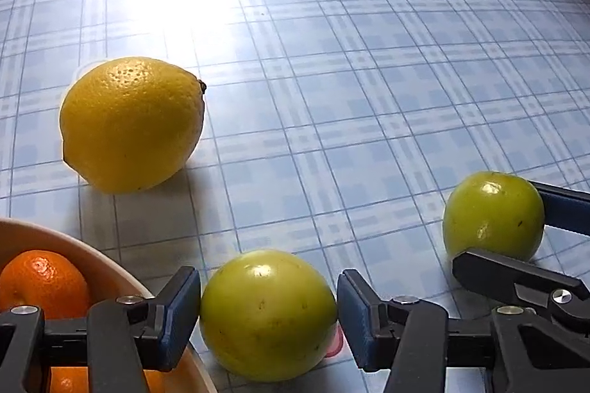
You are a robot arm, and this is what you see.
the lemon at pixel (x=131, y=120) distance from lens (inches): 6.9
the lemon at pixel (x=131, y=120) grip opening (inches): 2.3
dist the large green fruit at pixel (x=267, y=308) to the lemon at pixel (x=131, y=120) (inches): 3.4
